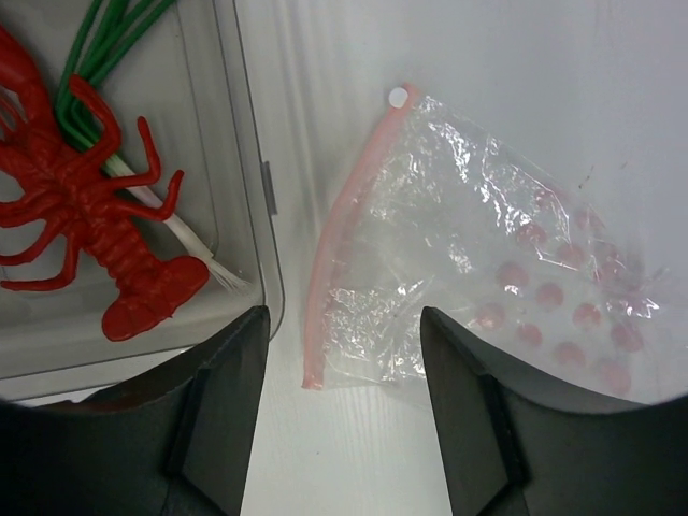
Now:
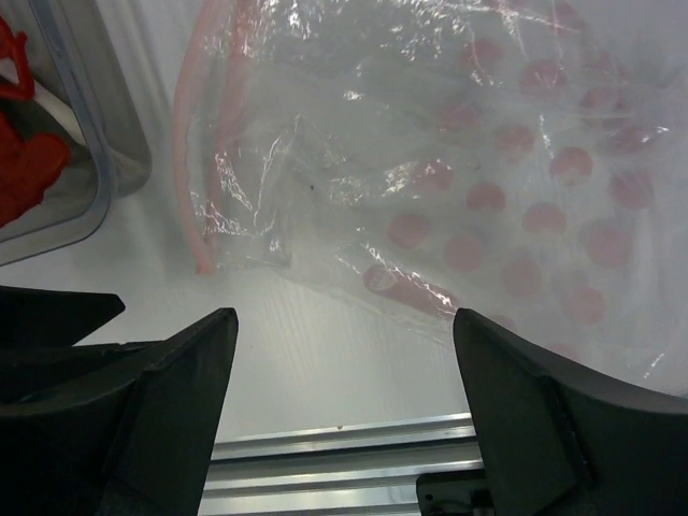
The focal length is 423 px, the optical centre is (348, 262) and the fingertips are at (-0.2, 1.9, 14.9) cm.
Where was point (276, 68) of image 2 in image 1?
[393, 227]
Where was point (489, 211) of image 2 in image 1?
[530, 344]
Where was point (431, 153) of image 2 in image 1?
[493, 299]
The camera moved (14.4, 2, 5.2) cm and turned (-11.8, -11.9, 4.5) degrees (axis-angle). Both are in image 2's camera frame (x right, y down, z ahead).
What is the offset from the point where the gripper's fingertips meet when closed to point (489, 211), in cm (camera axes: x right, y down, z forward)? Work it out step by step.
In image 1: (530, 344)
Lens distortion: small
With the camera's turn undone = (530, 344) rotated by (11.8, 11.9, -4.5) degrees = (645, 241)
Disparity in x = 645 - 489 = 156 px
Pixels from centre = 645 - 348 = 297 px
Depth = (focal length * move right - pixels from centre * move ahead) / disparity = (423 * 14.4 - 297 * 5.2) / 156 = (6091.2 - 1544.4) / 156 = 4546.8 / 156 = 29.1 cm
Right of the camera = (x - centre x) * depth / focal length = (489 - 348) * 29.1 / 423 = 9.7 cm
Down from the camera = (y - centre y) * depth / focal length = (211 - 262) * 29.1 / 423 = -3.5 cm
From the fingertips = (right, down, depth) - fingertips = (9.7, -3.5, 29.1) - (-0.2, 1.9, 14.9) = (9.9, -5.4, 14.2) cm
Would closing now pinch that exact spot? no
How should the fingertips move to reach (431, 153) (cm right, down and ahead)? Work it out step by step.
In image 1: (493, 299)
Lens distortion: small
With the camera's turn undone = (493, 299) rotated by (11.8, 11.9, -4.5) degrees = (601, 194)
Disparity in x = 601 - 431 = 170 px
Pixels from centre = 601 - 348 = 253 px
Depth = (focal length * move right - pixels from centre * move ahead) / disparity = (423 * 14.4 - 253 * 5.2) / 170 = (6091.2 - 1315.6) / 170 = 4775.6 / 170 = 28.1 cm
Right of the camera = (x - centre x) * depth / focal length = (431 - 348) * 28.1 / 423 = 5.5 cm
Down from the camera = (y - centre y) * depth / focal length = (153 - 262) * 28.1 / 423 = -7.2 cm
From the fingertips = (right, down, depth) - fingertips = (5.5, -7.2, 28.1) - (-0.2, 1.9, 14.9) = (5.7, -9.1, 13.2) cm
Would closing now pinch that exact spot? no
